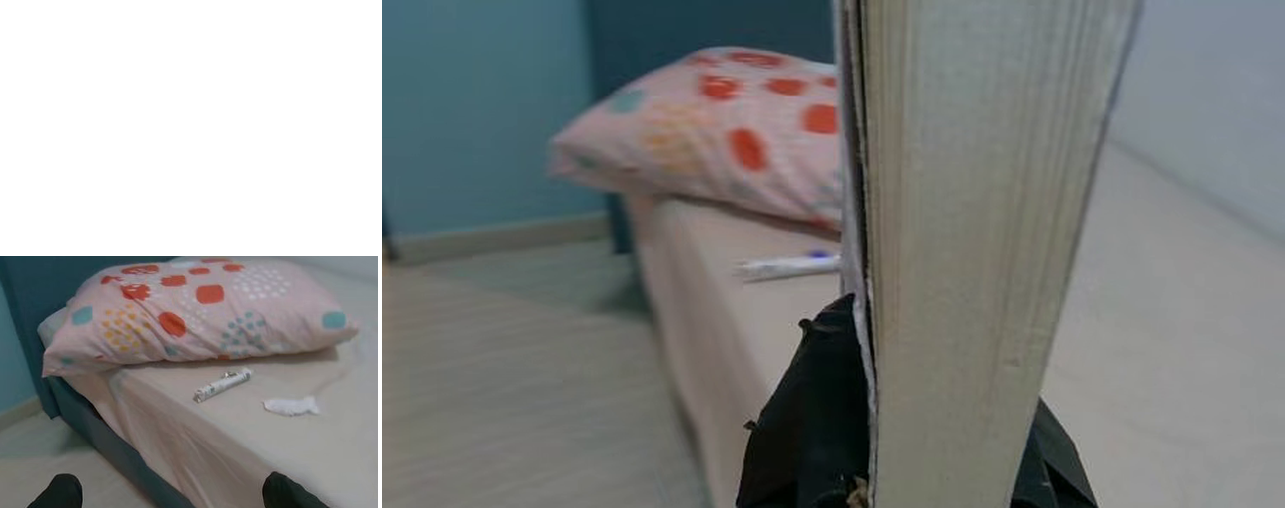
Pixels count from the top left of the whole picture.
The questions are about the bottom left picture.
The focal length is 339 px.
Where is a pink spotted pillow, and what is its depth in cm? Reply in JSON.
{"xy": [195, 314], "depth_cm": 70.8}
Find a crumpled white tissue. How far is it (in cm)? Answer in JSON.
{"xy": [290, 405], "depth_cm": 64.4}
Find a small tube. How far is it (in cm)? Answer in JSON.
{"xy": [222, 386], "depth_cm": 70.4}
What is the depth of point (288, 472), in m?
0.541
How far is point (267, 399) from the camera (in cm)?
66.3
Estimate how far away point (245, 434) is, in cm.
60.4
